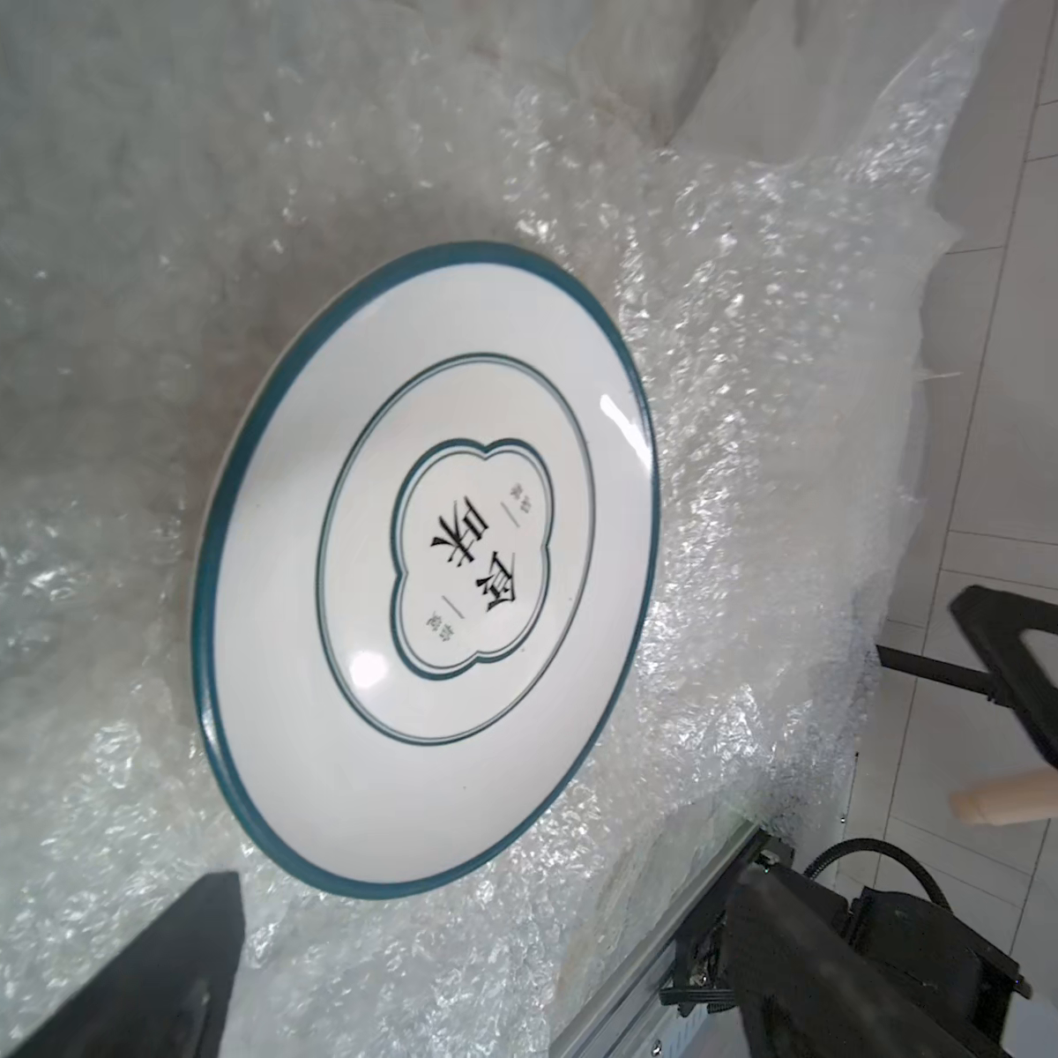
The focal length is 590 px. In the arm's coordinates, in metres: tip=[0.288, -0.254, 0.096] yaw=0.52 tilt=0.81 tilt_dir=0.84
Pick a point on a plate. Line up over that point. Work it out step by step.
Plate: pixel (429, 548)
Spot straight below the gripper: (280, 702)
Offset right in the image ~ 0.047 m
Offset up in the image ~ 0.028 m
Image right, in the arm's axes = (cos(yaw), sin(yaw)) = (cos(0.52), sin(0.52)) = (0.868, 0.497)
Image up, in the arm's axes = (-sin(yaw), cos(yaw)) = (-0.497, 0.868)
Move = offset right * image right + offset up * image up = 0.047 * (0.868, 0.497) + 0.028 * (-0.497, 0.868) = (0.027, 0.048) m
Target = tip + move = (0.288, -0.254) + (0.027, 0.048) = (0.315, -0.206) m
Length of the move = sqrt(0.027**2 + 0.048**2) = 0.055 m
Lined up before moving (within 0.02 m)? 0.055 >= 0.02, so no
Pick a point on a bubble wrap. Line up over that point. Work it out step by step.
Bubble wrap: pixel (11, 222)
Spot straight below the gripper: (280, 702)
Offset right in the image ~ -0.038 m
Offset up in the image ~ 0.097 m
Image right, in the arm's axes = (cos(yaw), sin(yaw)) = (cos(0.52), sin(0.52)) = (0.868, 0.497)
Image up, in the arm's axes = (-sin(yaw), cos(yaw)) = (-0.497, 0.868)
Move = offset right * image right + offset up * image up = -0.038 * (0.868, 0.497) + 0.097 * (-0.497, 0.868) = (-0.081, 0.065) m
Target = tip + move = (0.288, -0.254) + (-0.081, 0.065) = (0.207, -0.189) m
Length of the move = sqrt((-0.081)**2 + 0.065**2) = 0.104 m
Lined up before moving (within 0.02 m)? 0.104 >= 0.02, so no
